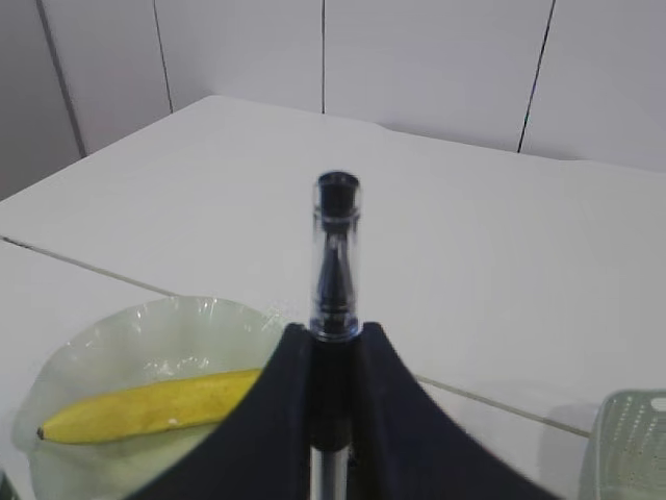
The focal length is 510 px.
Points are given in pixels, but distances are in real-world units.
(1) Report the point-to-point distance between point column 56, row 392 and point column 510, row 66. Roughly is fine.
Solution: 0.83 m
(2) Depth comparison between point column 32, row 17 and point column 174, row 199: which is farther?
Solution: Point column 32, row 17
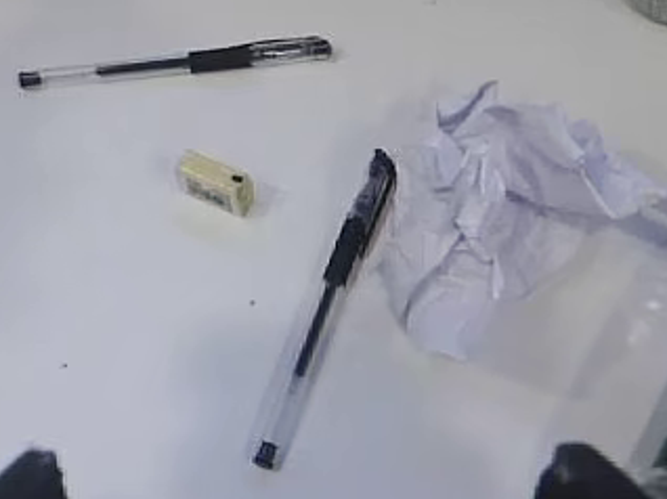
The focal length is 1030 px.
(3) Report the point-to-point distance between point column 468, row 183 and point column 244, row 275. Roughly is fine.
Solution: 0.12 m
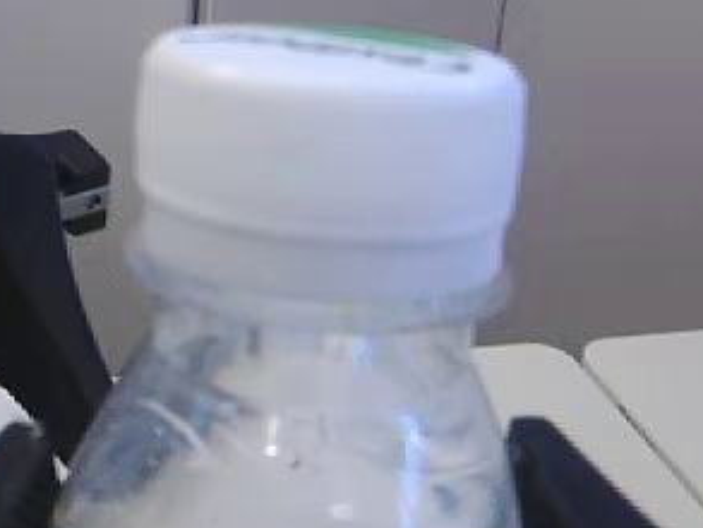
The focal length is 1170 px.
(4) Report the point-to-point distance between point column 41, row 111 and point column 5, row 87. Roughly is fine.
Solution: 0.05 m
